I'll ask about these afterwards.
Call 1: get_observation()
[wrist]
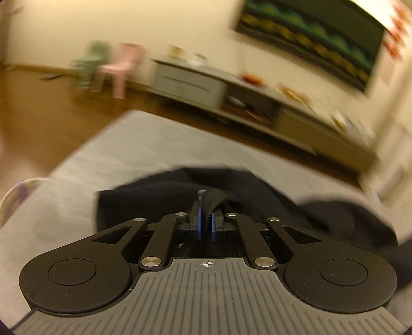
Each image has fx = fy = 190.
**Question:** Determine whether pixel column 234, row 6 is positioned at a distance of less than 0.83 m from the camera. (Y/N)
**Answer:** N

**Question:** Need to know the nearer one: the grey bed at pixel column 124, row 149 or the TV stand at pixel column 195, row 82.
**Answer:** grey bed

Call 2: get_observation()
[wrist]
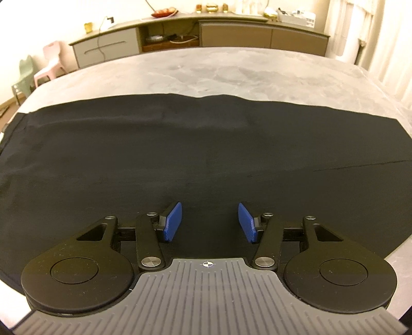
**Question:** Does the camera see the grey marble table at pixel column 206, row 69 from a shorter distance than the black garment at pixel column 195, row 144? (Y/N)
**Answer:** N

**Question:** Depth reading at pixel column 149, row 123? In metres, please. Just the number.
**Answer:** 0.24

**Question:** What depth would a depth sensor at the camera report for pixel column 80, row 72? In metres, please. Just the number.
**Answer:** 0.43

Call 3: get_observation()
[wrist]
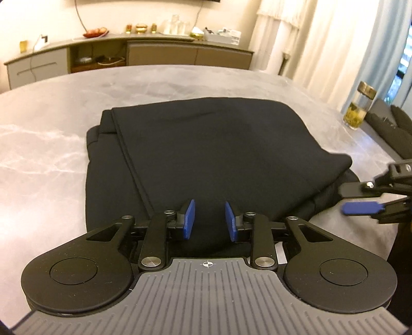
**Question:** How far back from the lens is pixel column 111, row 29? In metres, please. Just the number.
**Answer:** 1.28

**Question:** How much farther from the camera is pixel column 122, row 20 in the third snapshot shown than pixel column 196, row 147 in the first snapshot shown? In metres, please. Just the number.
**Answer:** 0.80

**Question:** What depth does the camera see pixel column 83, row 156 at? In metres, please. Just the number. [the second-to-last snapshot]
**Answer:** 0.21

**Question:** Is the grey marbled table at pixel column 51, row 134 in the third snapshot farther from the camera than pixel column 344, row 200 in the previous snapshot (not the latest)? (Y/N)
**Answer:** Y

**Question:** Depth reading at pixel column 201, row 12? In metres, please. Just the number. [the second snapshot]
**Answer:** 1.34

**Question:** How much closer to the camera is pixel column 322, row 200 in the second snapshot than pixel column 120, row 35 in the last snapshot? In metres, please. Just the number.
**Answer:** 1.06

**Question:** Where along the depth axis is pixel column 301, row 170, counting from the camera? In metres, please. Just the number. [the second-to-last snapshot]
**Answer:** 0.20

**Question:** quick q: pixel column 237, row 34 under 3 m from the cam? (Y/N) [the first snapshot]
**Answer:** Y

